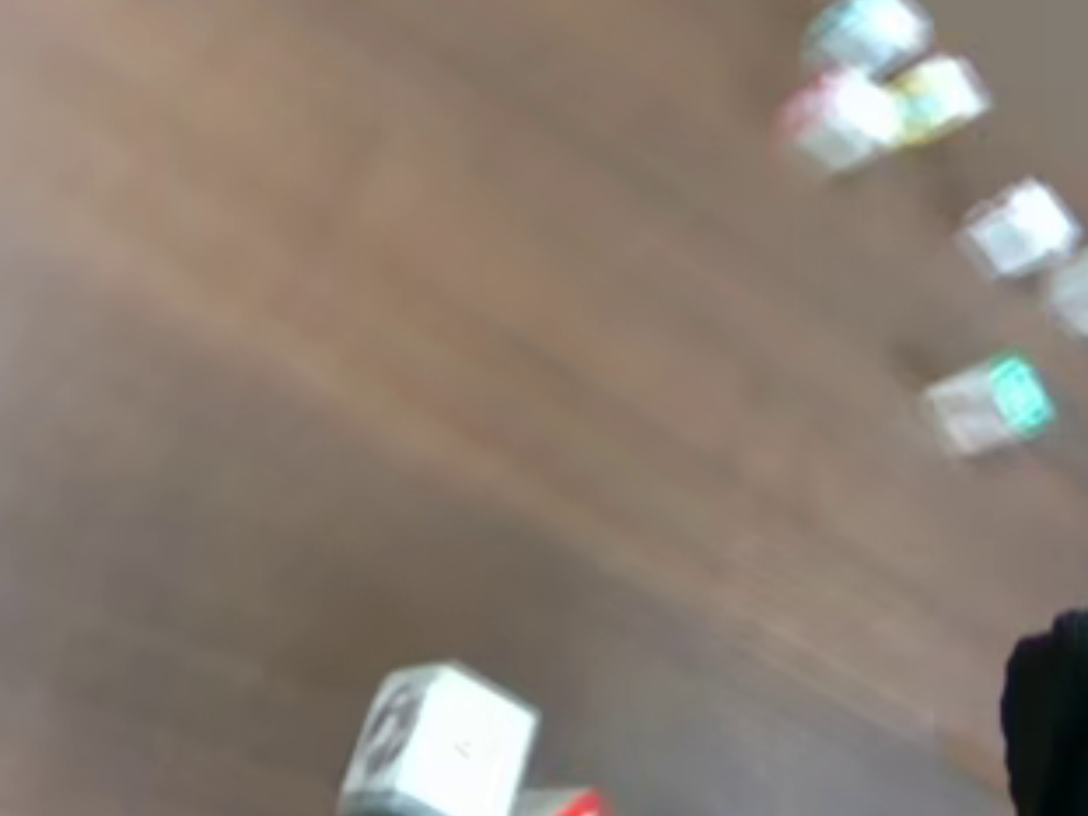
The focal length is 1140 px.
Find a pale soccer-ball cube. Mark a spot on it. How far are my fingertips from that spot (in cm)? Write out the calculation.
Where the fingertips would meet: at (477, 676), depth ≈ 9.5 cm
Pale soccer-ball cube: at (442, 747), depth ≈ 25.7 cm
Forward = object depth - fingertip depth = 25.7 - 9.5 = 16.2 cm
Right of the fingertips ≈ -0.9 cm
Down from the fingertips ≈ 7.3 cm
Straight-line distance = sqrt(forward^2 + right^2 + down^2) = sqrt(16.2^2 + (-0.9)^2 + 7.3^2) = 17.8 cm
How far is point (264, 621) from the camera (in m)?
0.276
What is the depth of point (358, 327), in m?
0.326
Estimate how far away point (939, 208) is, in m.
0.542
